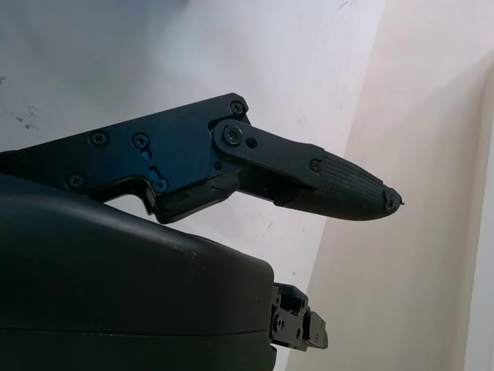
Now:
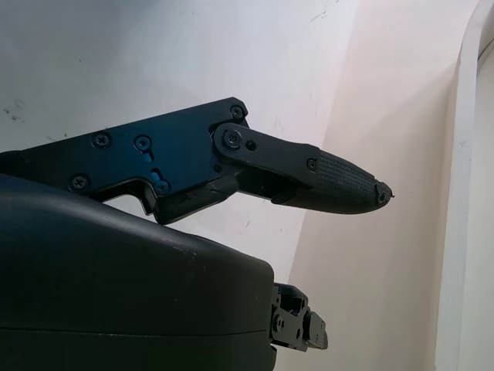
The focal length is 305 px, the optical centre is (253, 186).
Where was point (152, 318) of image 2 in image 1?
on the gripper
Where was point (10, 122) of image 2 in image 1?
[23, 130]
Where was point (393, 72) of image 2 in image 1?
[425, 62]
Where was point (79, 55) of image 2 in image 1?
[94, 55]
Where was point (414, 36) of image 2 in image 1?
[451, 22]
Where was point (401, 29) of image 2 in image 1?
[436, 15]
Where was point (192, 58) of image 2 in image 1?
[213, 54]
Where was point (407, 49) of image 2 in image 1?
[443, 36]
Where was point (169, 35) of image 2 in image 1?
[189, 31]
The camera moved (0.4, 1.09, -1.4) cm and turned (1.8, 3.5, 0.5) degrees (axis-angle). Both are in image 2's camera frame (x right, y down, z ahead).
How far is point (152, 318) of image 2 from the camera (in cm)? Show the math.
In image 1: it moves with the camera, so can't triangulate
Depth ≈ 6.0 cm
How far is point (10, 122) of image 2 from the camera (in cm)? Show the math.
In image 1: (23, 130)
Lens distortion: small
With the camera's turn undone = (23, 130) rotated by (-1.8, -3.5, -0.5) degrees = (-7, 139)
Parallax in x = -7 - 10 = -17 px
Pixels from centre = -7 - 253 = -260 px
Depth = (focal length · move right - pixels from centre · move ahead) / parallax = (305 · 0.4 - (-260) · (-1.4)) / (-17) = (122 - 364) / (-17) = -242 / (-17) = 14.2 cm
